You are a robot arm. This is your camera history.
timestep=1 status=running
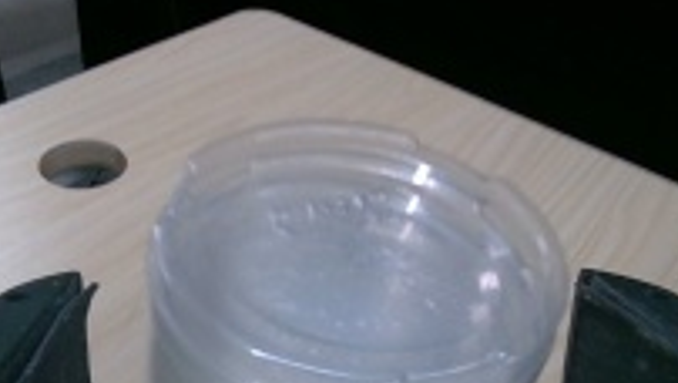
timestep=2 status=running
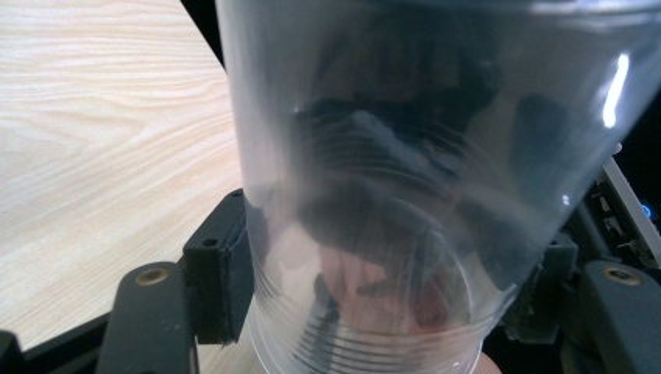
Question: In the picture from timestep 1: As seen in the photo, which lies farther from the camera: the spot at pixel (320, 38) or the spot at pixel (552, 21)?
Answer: the spot at pixel (552, 21)

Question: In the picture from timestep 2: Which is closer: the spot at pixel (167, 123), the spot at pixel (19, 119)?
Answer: the spot at pixel (19, 119)

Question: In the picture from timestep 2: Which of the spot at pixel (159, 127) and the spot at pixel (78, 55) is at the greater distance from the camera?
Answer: the spot at pixel (159, 127)

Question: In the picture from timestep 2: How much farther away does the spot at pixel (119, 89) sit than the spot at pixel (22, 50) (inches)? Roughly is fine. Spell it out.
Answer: two inches

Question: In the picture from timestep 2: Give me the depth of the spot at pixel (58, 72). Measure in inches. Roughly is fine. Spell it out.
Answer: nine inches

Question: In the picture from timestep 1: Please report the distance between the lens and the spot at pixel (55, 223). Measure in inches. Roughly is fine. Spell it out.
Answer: fourteen inches

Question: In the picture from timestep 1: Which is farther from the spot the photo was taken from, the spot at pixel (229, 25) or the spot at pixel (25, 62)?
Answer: the spot at pixel (25, 62)

